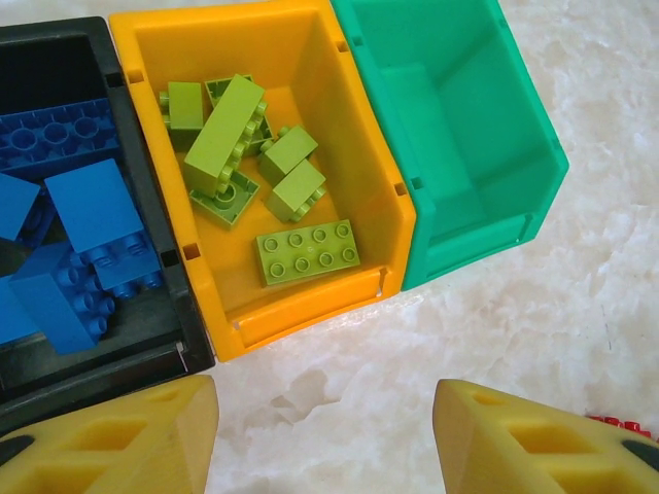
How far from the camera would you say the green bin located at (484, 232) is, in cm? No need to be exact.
Estimated at 27 centimetres.
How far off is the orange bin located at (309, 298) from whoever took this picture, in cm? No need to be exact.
About 23 centimetres.
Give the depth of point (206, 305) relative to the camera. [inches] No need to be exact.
Looks like 7 inches.
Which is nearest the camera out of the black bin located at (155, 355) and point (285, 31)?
The black bin located at (155, 355) is nearer the lens.
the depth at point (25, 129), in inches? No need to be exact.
Approximately 9 inches.
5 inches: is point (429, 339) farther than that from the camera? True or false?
true
